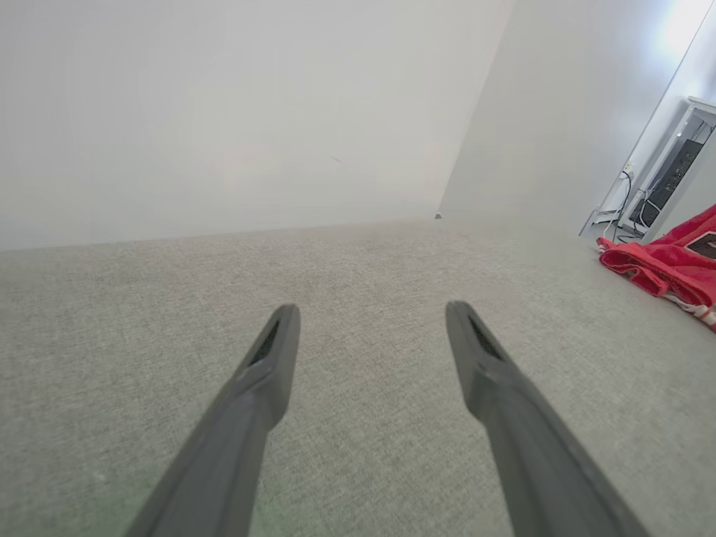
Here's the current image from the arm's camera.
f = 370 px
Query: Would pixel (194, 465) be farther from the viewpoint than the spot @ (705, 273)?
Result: No
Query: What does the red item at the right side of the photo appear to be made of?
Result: Soft fabric
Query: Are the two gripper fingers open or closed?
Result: Open
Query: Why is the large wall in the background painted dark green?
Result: The wall in the background is not dark green; it is white or pale grey.
